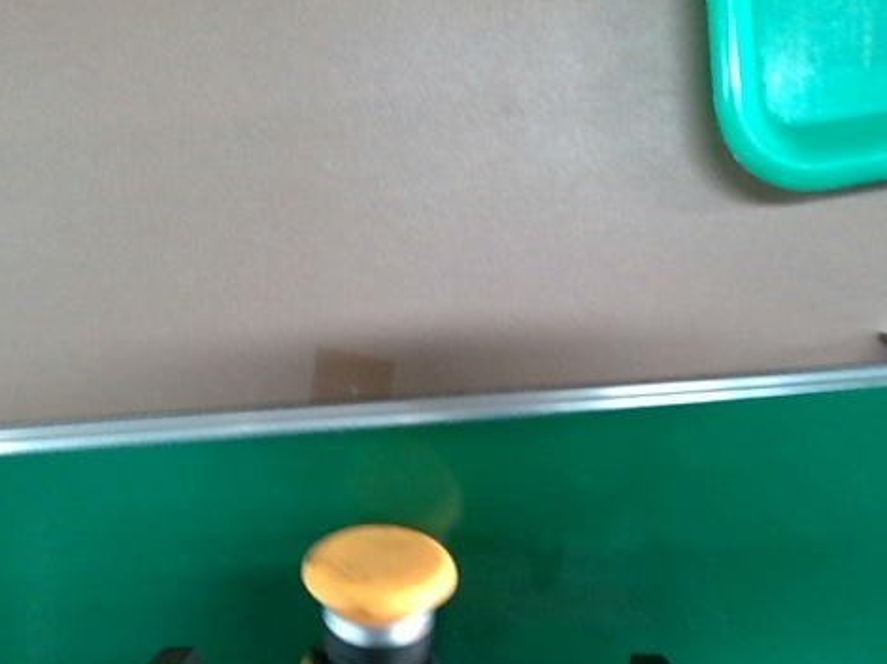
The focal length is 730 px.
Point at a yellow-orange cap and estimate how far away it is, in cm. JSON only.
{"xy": [378, 574], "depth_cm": 17.8}
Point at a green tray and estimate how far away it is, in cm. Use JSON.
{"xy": [838, 87], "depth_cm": 23.6}
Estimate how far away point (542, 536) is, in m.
0.20
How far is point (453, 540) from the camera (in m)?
0.20
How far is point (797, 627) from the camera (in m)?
0.20
